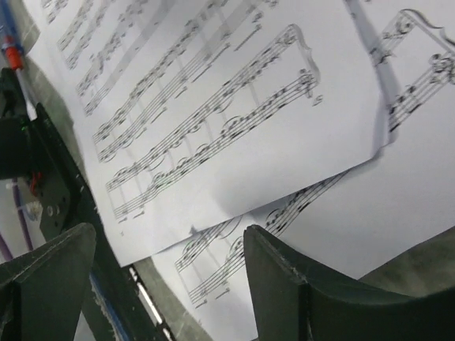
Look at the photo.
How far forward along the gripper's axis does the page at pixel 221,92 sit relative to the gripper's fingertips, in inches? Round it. 3 inches ahead.
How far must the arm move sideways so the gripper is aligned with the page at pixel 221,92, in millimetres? 26 millimetres to the right, more or less.
